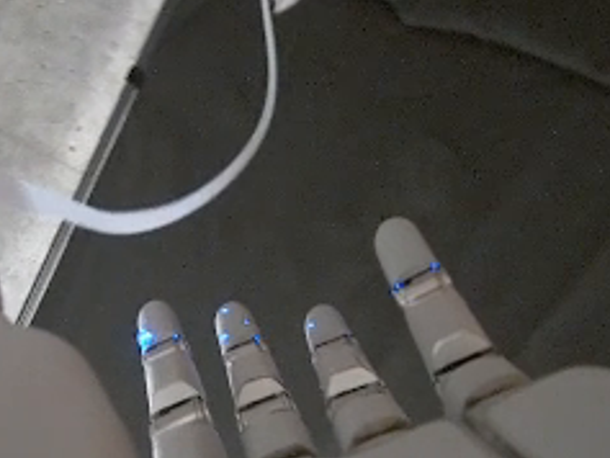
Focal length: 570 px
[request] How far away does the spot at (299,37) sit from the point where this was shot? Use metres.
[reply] Around 0.726 m.
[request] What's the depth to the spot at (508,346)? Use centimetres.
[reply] Around 48.8 cm.
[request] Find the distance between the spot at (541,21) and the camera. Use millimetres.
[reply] Around 568 mm.
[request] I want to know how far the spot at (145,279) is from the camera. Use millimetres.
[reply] Around 771 mm.
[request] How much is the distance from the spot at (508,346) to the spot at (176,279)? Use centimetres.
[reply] Around 41.3 cm.
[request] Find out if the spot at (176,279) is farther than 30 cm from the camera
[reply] Yep.
